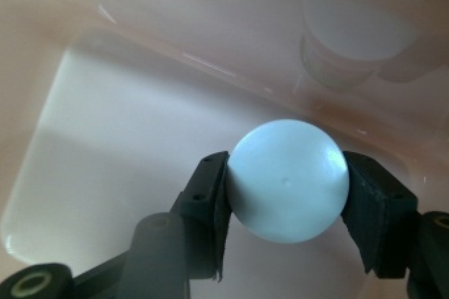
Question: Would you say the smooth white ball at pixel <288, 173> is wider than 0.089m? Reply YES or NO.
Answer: NO

